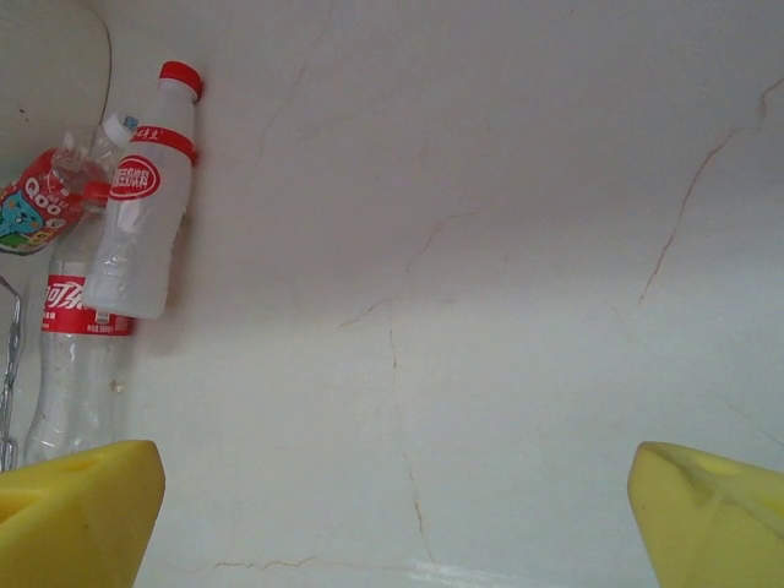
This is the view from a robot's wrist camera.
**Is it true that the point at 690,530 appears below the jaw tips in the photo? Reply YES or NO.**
YES.

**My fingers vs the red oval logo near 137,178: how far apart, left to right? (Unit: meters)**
Around 0.19 meters left.

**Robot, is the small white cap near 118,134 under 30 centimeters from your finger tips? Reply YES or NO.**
NO

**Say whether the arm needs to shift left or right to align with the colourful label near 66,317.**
Left.

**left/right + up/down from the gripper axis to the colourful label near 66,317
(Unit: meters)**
Go 0.26 meters left and 0.11 meters down.

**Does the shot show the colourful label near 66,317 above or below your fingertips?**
The colourful label near 66,317 appears above the fingertips in the shot.

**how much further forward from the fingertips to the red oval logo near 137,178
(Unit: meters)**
0.28 meters or so.

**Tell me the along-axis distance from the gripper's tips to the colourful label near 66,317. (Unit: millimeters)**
Roughly 254 millimeters ahead of the tips.

